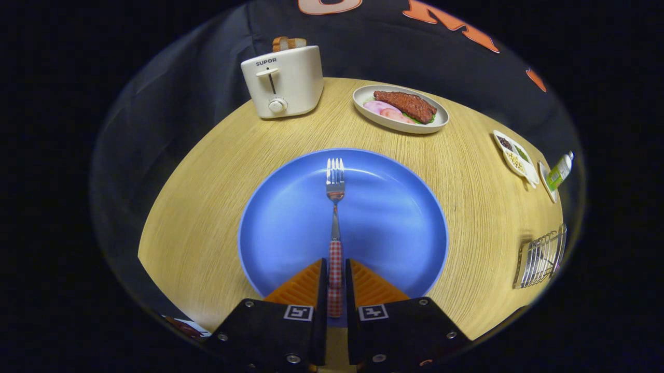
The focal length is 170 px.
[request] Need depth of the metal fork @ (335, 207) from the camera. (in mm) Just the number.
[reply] 178
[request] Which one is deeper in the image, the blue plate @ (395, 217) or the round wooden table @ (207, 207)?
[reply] round wooden table
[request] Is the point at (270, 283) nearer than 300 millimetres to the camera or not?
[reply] Yes
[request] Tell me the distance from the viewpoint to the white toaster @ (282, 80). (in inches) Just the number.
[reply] 8.1
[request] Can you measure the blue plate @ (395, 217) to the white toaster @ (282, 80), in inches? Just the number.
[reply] 11.2
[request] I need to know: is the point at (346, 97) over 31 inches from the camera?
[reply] No
